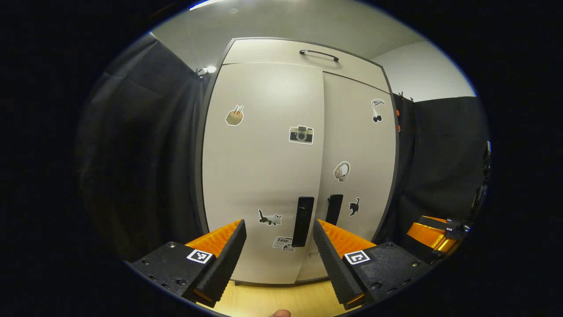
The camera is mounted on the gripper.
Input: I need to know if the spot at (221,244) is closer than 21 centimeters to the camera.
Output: Yes
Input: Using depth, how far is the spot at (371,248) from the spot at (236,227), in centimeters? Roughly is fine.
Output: That's roughly 13 centimeters.
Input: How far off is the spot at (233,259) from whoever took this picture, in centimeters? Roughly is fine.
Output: Its depth is about 9 centimeters.
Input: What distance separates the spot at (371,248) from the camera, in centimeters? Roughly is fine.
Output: Approximately 6 centimeters.
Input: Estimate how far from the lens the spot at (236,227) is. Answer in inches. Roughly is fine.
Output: Around 5 inches.
